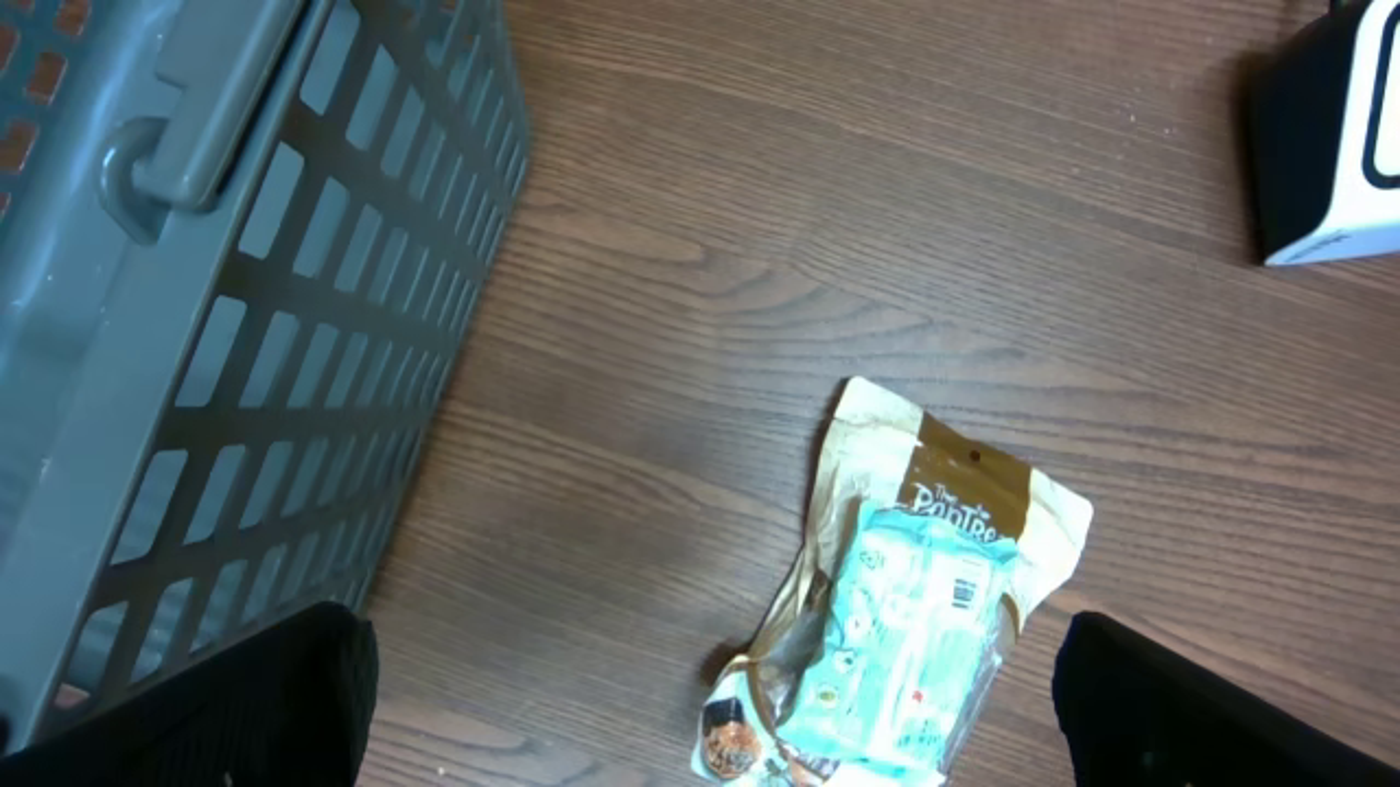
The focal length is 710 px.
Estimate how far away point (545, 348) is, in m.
0.393
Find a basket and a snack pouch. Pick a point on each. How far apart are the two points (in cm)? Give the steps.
Basket: at (197, 329), depth ≈ 13.8 cm
Snack pouch: at (919, 591), depth ≈ 33.5 cm
Offset across the image ≈ 22.7 cm
Depth offset = 33.5 - 13.8 = 19.7 cm
Distance = √(offset across the image² + depth offset²) = √(22.7² + 19.7²) = 30.1 cm
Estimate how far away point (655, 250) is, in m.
0.397
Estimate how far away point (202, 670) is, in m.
0.072
